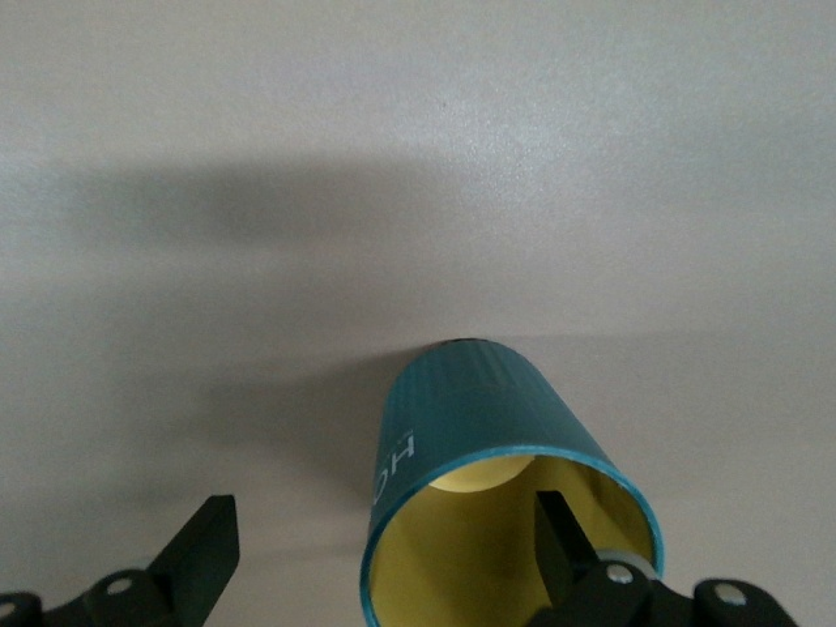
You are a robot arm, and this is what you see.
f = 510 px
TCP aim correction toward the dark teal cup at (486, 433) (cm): 2.8 to the right / 3.1 up
